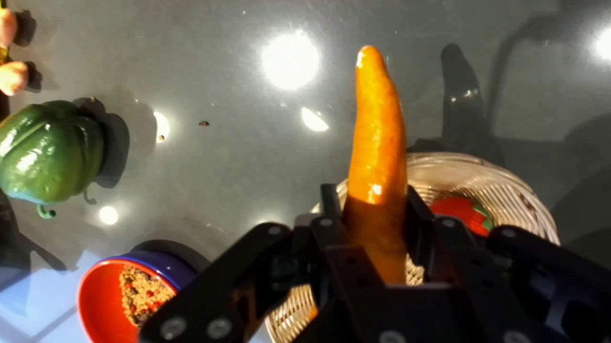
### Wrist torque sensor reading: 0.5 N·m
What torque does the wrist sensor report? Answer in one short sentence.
The wrist sensor reports a torque of 0.5 N·m.

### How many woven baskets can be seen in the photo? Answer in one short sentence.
There is one woven basket.

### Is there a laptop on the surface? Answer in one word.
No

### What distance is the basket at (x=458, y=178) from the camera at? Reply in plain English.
The basket at (x=458, y=178) sits 230 millimeters from the camera.

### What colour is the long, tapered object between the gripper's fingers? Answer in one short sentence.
The long, tapered object is orange.

